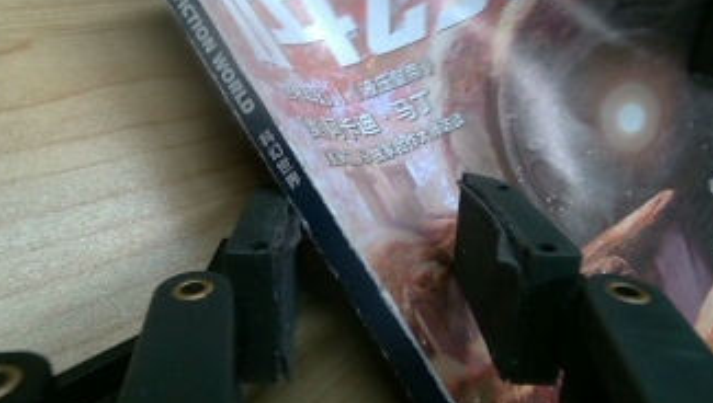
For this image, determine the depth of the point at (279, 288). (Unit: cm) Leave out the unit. 7.2
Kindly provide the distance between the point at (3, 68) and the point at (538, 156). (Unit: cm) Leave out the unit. 12.7
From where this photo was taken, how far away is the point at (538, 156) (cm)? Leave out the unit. 12.3
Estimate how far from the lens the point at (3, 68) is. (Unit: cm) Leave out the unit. 9.8
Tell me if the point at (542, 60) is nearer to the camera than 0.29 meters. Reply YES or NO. YES.
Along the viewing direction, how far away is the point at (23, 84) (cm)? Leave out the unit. 9.9
